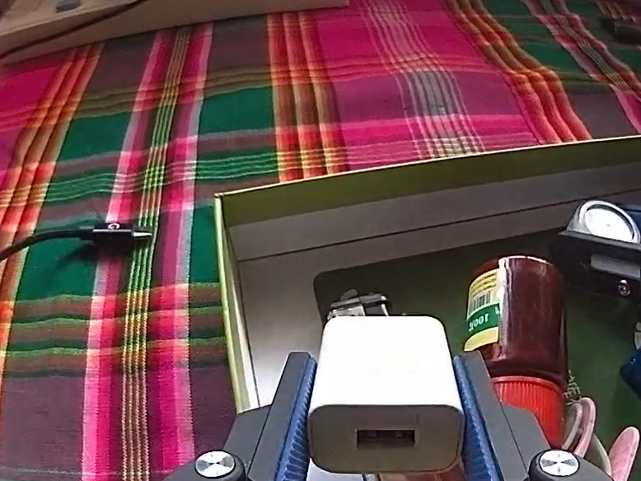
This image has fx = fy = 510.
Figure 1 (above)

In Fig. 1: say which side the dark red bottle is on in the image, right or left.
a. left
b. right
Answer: b
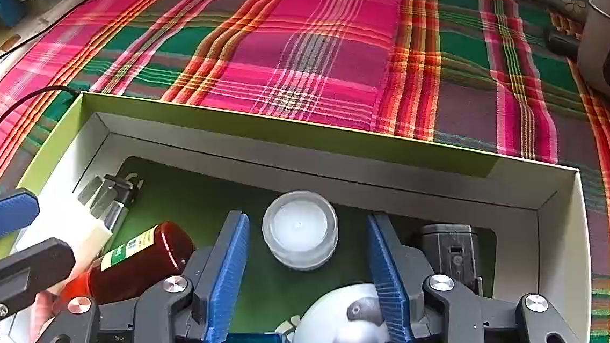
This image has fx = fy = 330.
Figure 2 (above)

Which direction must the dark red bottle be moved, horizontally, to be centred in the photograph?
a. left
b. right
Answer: b
